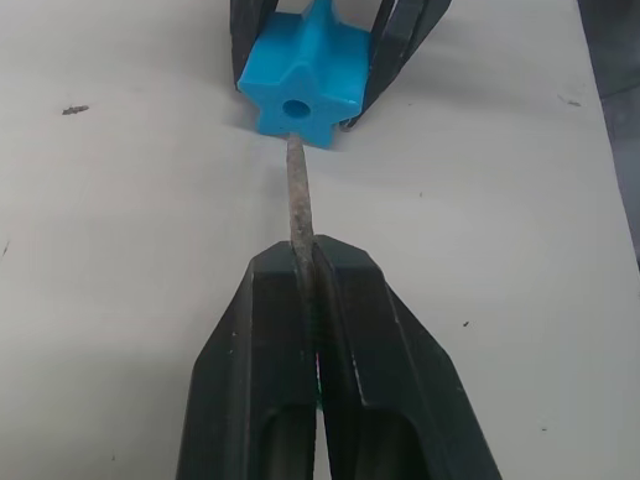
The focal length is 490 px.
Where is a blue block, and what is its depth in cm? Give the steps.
Pixel: (307, 66)
Edge pixels: (251, 53), (365, 79)
Size in pixels = √((365 − 251)² + (79 − 53)²) = 117 px
Actual size ≈ 3.2 cm
Distance from the camera = focal length × actual size / size in pixels = 490 × 3.2 / 117 = 13.4 cm
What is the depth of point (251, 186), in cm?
13.5
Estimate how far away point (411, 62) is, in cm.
16.1
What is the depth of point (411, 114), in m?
0.153
